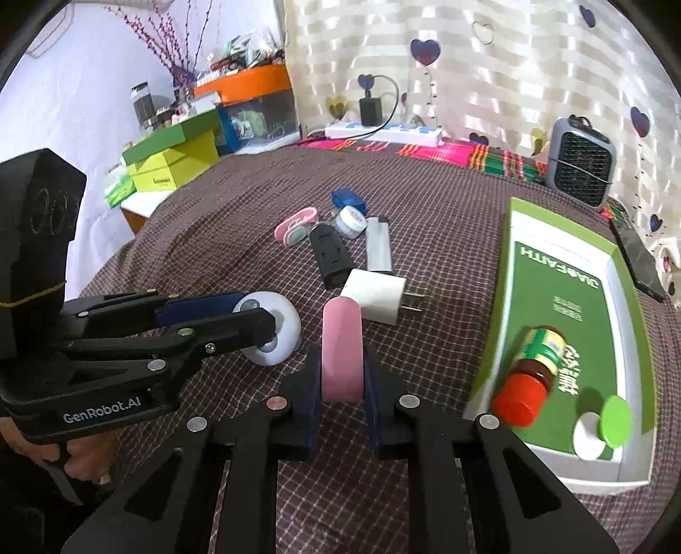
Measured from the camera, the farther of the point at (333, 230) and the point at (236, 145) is the point at (236, 145).
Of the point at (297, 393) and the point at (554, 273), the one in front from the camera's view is the point at (297, 393).
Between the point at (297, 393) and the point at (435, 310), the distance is 4.9 in.
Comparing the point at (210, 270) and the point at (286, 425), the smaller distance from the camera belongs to the point at (286, 425).
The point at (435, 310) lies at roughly 6.9 in from the camera.
